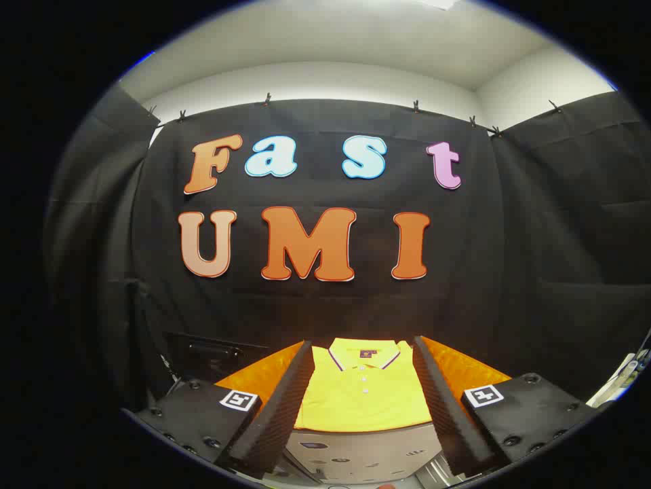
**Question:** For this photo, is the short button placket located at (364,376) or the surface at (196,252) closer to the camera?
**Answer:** the short button placket located at (364,376)

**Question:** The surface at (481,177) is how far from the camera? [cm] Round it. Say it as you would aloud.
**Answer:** ninety-four centimetres

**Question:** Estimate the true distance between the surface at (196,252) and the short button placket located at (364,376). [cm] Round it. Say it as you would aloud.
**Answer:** ninety centimetres

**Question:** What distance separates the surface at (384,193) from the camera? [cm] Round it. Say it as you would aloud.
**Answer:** ninety-four centimetres

